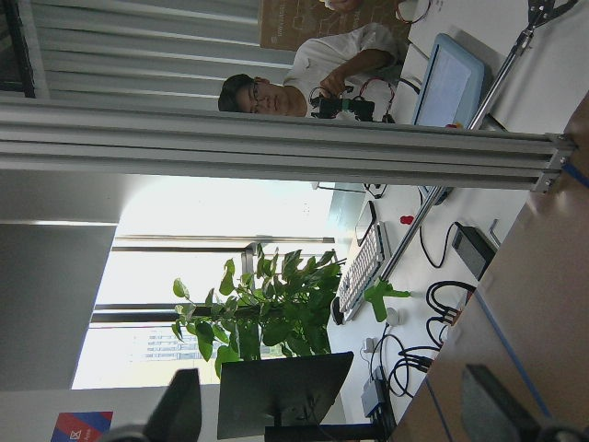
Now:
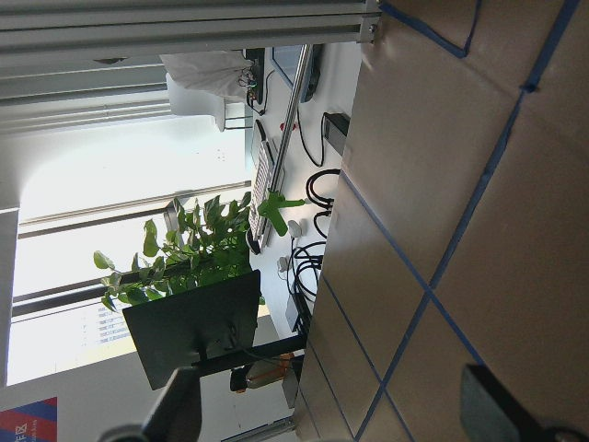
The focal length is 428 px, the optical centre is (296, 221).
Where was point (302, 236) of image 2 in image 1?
[398, 325]
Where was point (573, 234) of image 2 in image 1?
out of view
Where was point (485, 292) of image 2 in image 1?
out of view
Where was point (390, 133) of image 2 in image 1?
[548, 278]
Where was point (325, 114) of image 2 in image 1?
[457, 224]
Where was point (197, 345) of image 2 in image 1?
[274, 410]
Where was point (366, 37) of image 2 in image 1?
[541, 188]
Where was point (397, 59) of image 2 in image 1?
[571, 215]
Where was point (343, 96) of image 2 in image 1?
[481, 212]
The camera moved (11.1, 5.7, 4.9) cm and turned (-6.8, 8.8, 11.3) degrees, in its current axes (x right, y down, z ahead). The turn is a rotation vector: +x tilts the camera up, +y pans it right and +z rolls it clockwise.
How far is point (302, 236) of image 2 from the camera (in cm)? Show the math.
Match in image 1: (398, 325)
Lens distortion: small
Without the rotation = (398, 325) rotated by (6.8, -8.8, -11.3) degrees = (342, 256)
Disparity in x = 342 - 302 = 40 px
Pixels from centre = 342 - 296 = 46 px
Depth = (focal length · move right - pixels from centre · move ahead) / disparity = (428 · 11.1 - 46 · 4.9) / 40 = (4750.8 - 225.4) / 40 = 4525.4 / 40 = 113.1 cm
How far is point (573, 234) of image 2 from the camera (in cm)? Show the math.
Match in image 1: out of view, so can't triangulate
Estimated depth ≈ 31.3 cm
